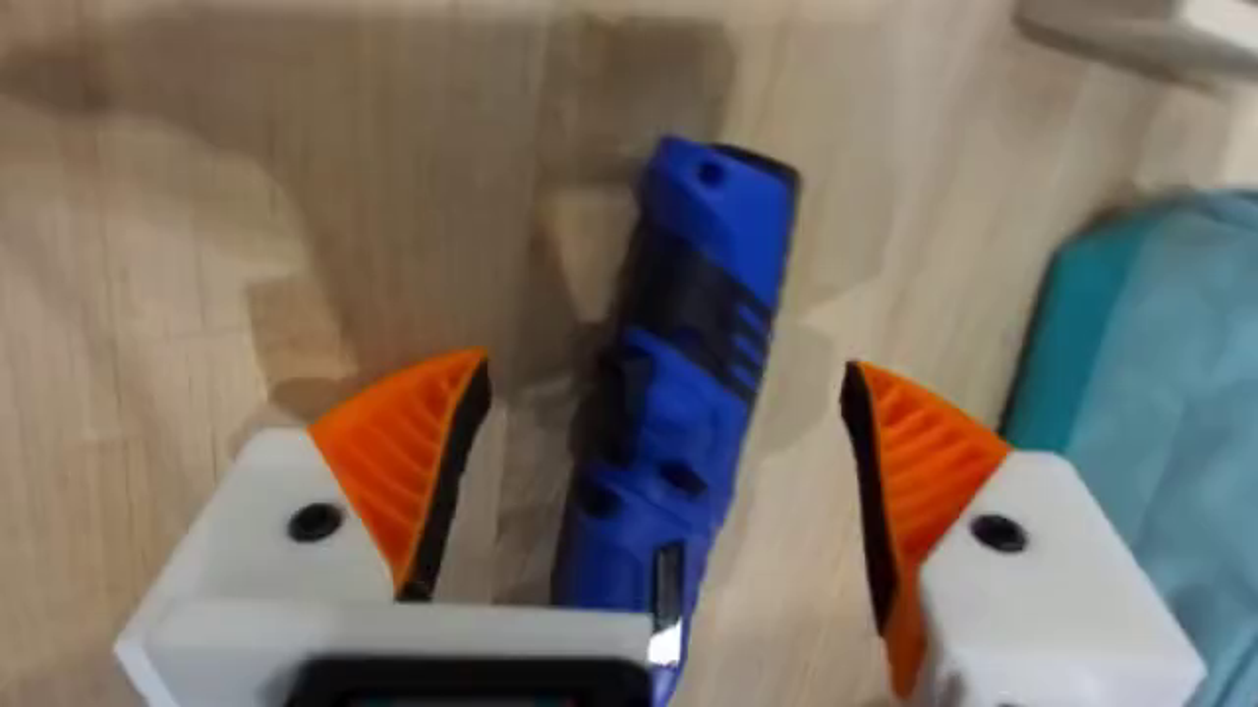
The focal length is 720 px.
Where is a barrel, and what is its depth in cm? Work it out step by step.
Pixel: (679, 393)
Opposite edges: (590, 399), (744, 437)
Size in pixels = sqrt((744 - 590)**2 + (437 - 399)**2) = 159 px
Physical size ~ 4.4 cm
Distance = focal length * physical size / size in pixels = 720 * 4.4 / 159 = 19.9 cm
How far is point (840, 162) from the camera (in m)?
0.22
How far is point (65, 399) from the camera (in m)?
0.17
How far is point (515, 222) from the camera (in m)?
0.19
